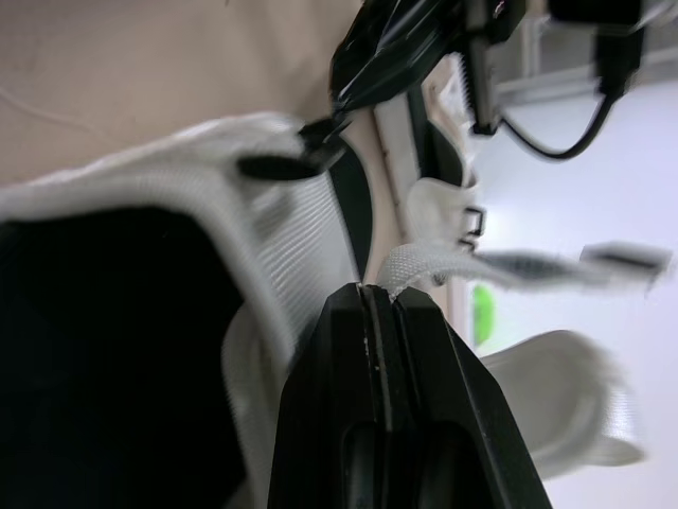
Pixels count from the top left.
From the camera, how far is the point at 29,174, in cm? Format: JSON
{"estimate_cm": 9.1}

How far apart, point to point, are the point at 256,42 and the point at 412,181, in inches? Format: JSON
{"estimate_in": 7.2}

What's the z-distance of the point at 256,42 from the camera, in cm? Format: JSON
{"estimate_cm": 17.8}

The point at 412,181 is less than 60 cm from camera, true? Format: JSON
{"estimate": true}

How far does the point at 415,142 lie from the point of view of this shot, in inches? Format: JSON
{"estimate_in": 12.2}

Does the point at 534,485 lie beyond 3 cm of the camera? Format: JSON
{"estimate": true}

